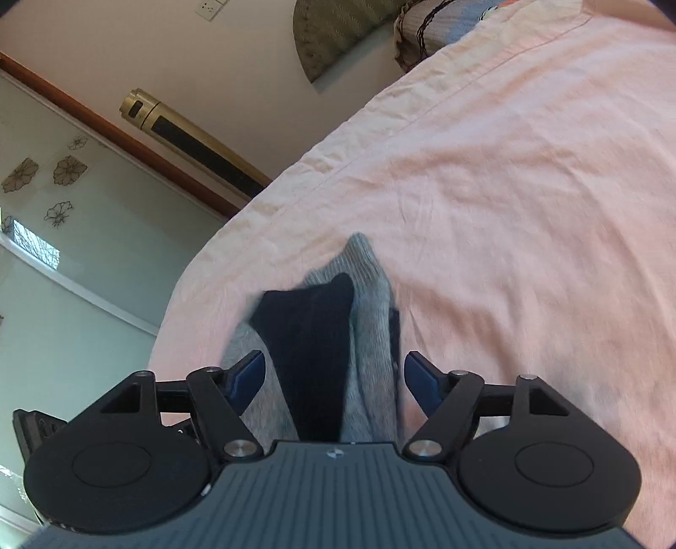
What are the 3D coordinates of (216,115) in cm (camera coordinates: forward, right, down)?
(111.7, -49.0, -69.4)

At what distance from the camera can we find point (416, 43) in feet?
2.206

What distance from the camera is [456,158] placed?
0.223 metres

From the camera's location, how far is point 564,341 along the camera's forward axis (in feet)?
0.365

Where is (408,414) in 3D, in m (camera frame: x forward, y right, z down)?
(0.136, 0.035, 0.062)

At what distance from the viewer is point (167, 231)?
47.24 inches

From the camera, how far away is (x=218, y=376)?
95 mm

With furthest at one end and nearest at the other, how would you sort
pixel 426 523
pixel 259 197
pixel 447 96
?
pixel 259 197
pixel 447 96
pixel 426 523

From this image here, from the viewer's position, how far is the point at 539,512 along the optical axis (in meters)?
0.034

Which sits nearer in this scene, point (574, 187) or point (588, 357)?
point (588, 357)

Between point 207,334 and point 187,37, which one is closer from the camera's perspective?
point 207,334

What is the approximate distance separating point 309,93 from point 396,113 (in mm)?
918

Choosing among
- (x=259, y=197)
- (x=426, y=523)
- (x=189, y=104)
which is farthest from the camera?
(x=189, y=104)

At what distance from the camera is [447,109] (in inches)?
10.36

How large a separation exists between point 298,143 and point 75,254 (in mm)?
987

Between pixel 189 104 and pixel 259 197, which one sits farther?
pixel 189 104

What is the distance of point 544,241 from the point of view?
139 mm

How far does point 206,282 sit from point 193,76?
0.982 meters

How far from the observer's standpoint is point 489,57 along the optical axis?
25.2 cm

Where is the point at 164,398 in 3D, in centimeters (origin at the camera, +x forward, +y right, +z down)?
(7.8, -5.0, 3.4)

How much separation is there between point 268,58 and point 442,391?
1257 millimetres

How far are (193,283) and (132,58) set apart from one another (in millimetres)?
1108

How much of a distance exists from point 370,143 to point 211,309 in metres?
0.333
